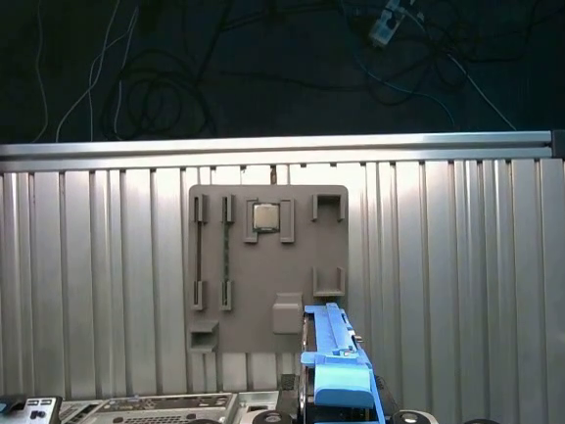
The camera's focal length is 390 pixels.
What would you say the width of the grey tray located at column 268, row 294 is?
20.0 cm.
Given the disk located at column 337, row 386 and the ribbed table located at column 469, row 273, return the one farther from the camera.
The ribbed table.
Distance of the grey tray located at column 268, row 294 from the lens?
50.2 cm.
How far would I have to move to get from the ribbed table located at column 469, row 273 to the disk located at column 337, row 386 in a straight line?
46.0 cm.
